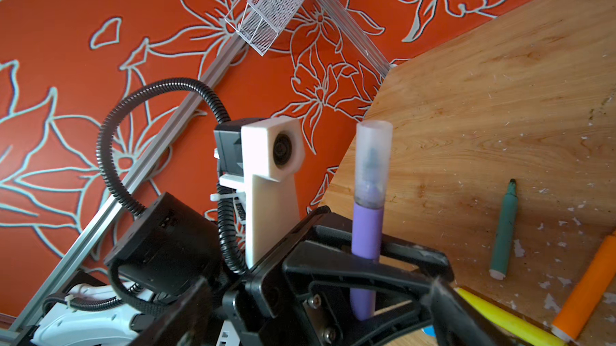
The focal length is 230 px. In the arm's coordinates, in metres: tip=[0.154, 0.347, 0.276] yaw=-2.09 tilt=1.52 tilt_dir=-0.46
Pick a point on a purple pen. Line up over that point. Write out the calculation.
Purple pen: at (367, 238)
Going straight down, the gripper lands at: (387, 328)
Offset right in the picture ≈ 0.019 m, ignoring height (the point only appears left of the landing spot because of the viewpoint)
Offset up in the picture ≈ 0.023 m
Picture right, in the arm's axes = (cos(yaw), sin(yaw)) = (cos(-2.09), sin(-2.09)) = (-0.496, -0.868)
Picture up, in the arm's axes = (-sin(yaw), cos(yaw)) = (0.868, -0.496)
Move = offset right * picture right + offset up * picture up = 0.019 * (-0.496, -0.868) + 0.023 * (0.868, -0.496) = (0.011, -0.028) m
Target = tip + move = (0.154, 0.347) + (0.011, -0.028) = (0.165, 0.319) m
Distance to move = sqrt(0.011^2 + (-0.028)^2) = 0.030 m
Lined up before moving (within 0.02 m)? 0.030 >= 0.02, so no
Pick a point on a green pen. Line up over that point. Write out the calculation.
Green pen: at (504, 234)
Going straight down, the gripper lands at: (387, 328)
Offset right in the picture ≈ 0.053 m
Offset up in the picture ≈ 0.135 m
Picture right, in the arm's axes = (cos(yaw), sin(yaw)) = (cos(-2.09), sin(-2.09)) = (-0.496, -0.868)
Picture up, in the arm's axes = (-sin(yaw), cos(yaw)) = (0.868, -0.496)
Move = offset right * picture right + offset up * picture up = 0.053 * (-0.496, -0.868) + 0.135 * (0.868, -0.496) = (0.091, -0.113) m
Target = tip + move = (0.154, 0.347) + (0.091, -0.113) = (0.245, 0.234) m
Distance to move = sqrt(0.091^2 + (-0.113)^2) = 0.145 m
Lined up before moving (within 0.02 m)? 0.145 >= 0.02, so no
